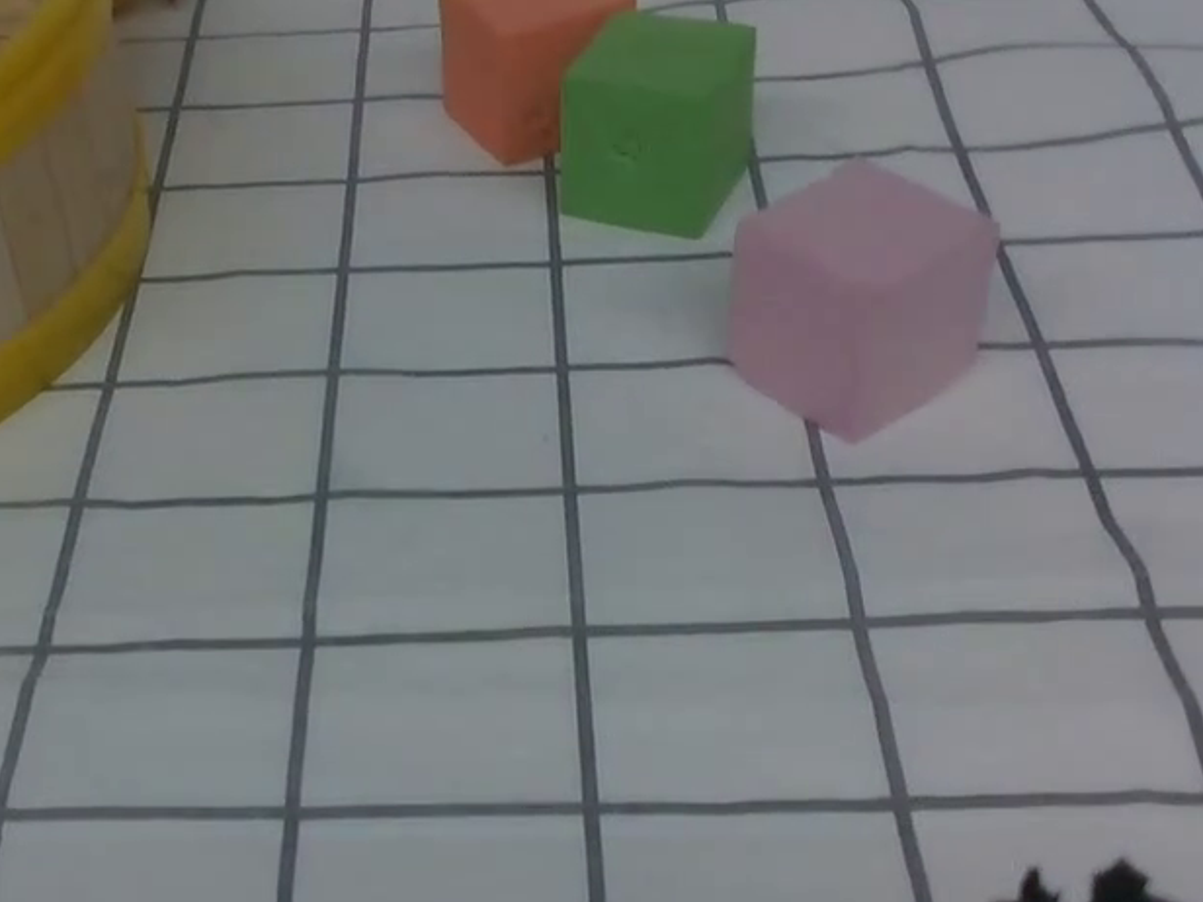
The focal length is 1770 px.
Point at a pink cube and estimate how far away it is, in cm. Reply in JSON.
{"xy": [864, 258], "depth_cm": 33.4}
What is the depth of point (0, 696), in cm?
31.3
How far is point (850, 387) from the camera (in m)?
0.340
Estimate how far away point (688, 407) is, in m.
0.359
